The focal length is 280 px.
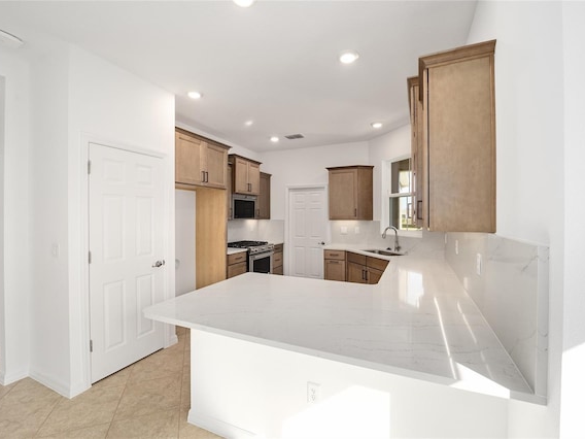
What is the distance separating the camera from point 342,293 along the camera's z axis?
1.87m

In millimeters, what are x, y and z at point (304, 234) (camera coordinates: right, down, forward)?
(239, 297, 5574)

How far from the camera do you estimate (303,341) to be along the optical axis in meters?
1.18

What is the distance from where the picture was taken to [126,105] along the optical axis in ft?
8.39

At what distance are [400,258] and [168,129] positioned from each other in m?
3.10

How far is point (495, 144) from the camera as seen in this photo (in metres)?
1.28

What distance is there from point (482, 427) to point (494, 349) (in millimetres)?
367

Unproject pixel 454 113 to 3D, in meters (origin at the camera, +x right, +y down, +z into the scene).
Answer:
(0.79, -0.51, 1.35)

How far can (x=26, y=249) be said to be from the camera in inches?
97.0

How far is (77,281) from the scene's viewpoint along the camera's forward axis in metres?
2.23

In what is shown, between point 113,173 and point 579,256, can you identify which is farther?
point 113,173

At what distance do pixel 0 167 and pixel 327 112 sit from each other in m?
3.21

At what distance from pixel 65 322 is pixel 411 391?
2497mm

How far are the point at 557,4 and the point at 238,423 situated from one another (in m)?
2.28

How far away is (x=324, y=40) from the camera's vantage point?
2071 millimetres

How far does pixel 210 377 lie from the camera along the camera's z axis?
178 cm

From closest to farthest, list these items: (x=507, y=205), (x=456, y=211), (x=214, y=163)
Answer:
(x=507, y=205), (x=456, y=211), (x=214, y=163)

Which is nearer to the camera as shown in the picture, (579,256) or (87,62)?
(579,256)

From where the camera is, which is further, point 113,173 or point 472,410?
point 113,173

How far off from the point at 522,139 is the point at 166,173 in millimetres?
2894

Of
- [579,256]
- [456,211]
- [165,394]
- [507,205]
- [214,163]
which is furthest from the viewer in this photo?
[214,163]

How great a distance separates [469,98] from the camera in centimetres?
133

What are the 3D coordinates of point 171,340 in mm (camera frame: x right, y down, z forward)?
(-1299, 1301, 3046)
